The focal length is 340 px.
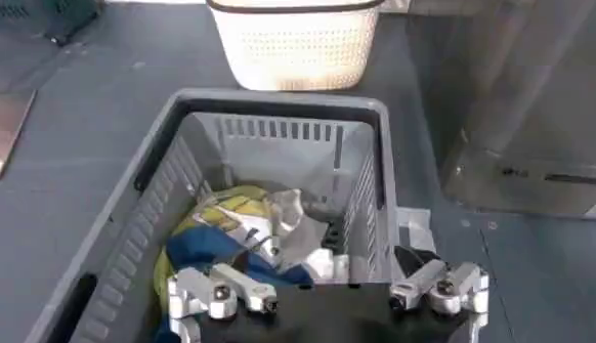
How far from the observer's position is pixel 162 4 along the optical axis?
1.39 meters

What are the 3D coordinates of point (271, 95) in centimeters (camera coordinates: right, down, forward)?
(-3.7, -10.8, 48.8)

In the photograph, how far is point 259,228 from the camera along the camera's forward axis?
481 mm

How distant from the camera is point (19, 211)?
2.224ft

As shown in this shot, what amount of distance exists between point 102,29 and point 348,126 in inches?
47.09

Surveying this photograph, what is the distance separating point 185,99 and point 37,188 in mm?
456

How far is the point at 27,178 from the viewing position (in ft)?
2.43

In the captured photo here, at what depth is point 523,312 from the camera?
486 mm

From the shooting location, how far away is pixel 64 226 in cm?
64.5

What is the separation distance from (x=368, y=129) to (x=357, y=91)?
45.9 cm

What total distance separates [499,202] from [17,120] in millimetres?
1130

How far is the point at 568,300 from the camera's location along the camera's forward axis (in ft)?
1.62

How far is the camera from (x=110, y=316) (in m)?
0.36

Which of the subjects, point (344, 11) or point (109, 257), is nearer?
point (109, 257)

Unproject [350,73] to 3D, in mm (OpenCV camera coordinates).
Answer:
(136, -252, 867)

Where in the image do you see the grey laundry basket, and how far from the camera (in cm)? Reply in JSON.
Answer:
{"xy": [136, 203], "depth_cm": 41.2}

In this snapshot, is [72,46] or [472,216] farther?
[72,46]

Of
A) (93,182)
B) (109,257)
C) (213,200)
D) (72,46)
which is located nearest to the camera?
(109,257)
